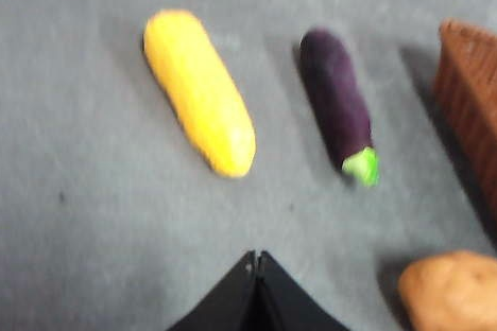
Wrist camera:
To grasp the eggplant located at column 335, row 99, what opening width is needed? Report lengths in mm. Roughly 42 mm.
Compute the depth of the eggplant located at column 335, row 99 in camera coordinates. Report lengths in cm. Roughly 38.0 cm.
